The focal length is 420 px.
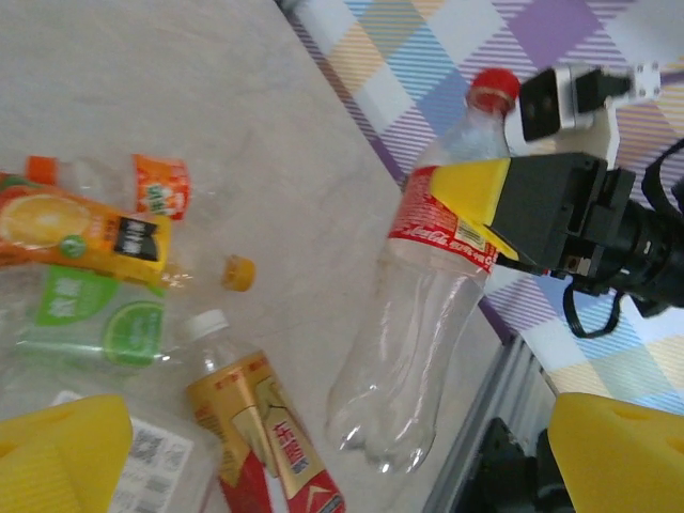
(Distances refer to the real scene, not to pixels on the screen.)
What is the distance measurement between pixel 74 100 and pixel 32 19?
3.58 inches

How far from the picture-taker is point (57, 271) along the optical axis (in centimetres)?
25.8

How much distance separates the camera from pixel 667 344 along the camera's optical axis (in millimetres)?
625

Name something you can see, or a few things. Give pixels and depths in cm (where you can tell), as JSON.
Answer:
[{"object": "clear plastic bottle", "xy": [428, 310]}, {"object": "loose orange cap", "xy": [238, 274], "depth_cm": 35.9}]

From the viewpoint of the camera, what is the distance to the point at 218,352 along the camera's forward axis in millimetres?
330

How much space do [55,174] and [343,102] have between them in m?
0.572

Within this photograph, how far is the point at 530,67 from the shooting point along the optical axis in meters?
0.603

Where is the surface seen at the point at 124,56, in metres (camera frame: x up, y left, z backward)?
(0.214, 0.224, -0.440)

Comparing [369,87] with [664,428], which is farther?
[369,87]

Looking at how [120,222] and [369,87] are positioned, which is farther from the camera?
[369,87]

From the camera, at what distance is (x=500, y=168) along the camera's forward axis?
0.207 meters

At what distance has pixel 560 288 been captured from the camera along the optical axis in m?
0.684

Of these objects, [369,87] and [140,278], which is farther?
[369,87]

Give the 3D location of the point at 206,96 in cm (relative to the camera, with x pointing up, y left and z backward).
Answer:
(19.1, 15.3, -49.6)

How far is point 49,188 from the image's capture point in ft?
0.900

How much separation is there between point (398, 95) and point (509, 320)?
1.454 feet

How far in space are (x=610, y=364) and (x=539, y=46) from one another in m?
0.511

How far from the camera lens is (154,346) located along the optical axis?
0.276 metres
